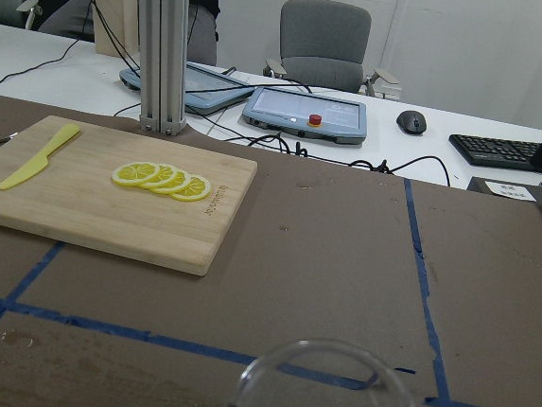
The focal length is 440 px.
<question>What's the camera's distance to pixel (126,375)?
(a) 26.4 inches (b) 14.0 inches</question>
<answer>b</answer>
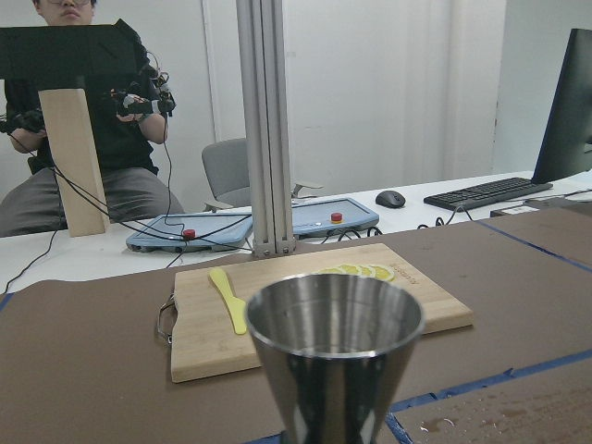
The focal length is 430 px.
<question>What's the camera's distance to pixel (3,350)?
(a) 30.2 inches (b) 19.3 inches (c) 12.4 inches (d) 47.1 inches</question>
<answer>b</answer>
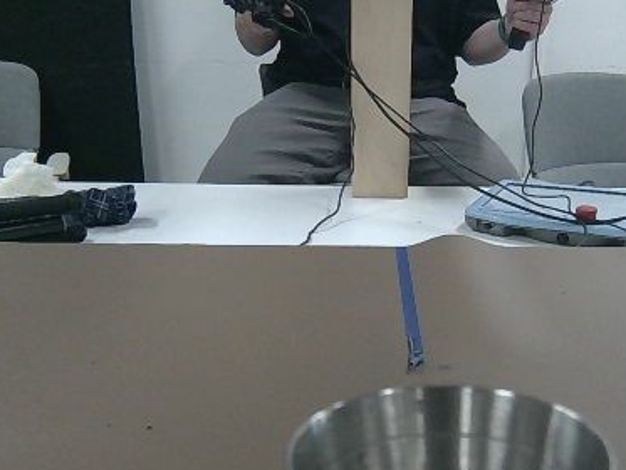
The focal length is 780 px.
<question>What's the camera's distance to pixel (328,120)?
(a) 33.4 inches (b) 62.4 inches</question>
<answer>b</answer>
